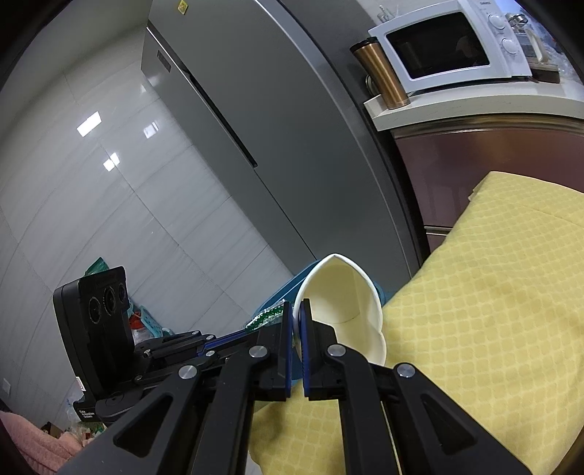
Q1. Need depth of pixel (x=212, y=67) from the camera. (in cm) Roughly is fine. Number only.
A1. 52

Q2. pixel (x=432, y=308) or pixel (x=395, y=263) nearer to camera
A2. pixel (x=432, y=308)

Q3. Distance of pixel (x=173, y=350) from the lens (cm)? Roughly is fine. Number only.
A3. 15

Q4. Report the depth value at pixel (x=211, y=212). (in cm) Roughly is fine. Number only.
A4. 119

